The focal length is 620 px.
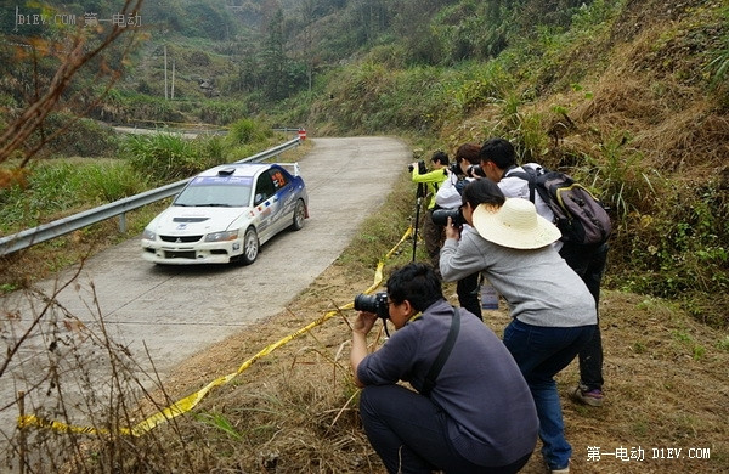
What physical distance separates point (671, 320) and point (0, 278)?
613 centimetres

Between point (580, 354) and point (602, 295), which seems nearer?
point (580, 354)

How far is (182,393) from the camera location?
18.3 feet

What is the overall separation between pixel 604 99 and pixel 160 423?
9599 millimetres

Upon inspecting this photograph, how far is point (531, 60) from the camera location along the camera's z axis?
20.1m

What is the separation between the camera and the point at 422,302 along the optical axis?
321 centimetres

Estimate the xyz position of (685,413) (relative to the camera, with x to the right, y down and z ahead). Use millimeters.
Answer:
(2335, 1284, 4527)

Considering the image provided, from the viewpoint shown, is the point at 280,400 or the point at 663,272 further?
the point at 663,272

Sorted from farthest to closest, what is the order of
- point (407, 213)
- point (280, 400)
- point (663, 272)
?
point (407, 213)
point (663, 272)
point (280, 400)

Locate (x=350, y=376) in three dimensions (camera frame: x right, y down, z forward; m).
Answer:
(-0.10, 0.99, 4.45)

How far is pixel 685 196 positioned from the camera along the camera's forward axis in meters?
8.20

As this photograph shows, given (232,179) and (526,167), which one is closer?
(526,167)

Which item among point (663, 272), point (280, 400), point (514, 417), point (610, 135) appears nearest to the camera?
point (514, 417)

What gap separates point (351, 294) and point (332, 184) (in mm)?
8979

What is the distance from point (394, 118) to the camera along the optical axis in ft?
108

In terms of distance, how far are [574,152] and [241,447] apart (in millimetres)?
8089

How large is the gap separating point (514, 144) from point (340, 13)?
6330cm

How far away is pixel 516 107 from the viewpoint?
41.2ft

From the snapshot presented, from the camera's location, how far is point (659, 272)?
25.1 feet

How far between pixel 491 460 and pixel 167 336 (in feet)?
16.6

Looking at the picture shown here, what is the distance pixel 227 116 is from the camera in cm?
5538

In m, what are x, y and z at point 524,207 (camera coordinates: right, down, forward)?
(0.96, -0.18, 3.73)

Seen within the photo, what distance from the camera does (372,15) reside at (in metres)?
60.1
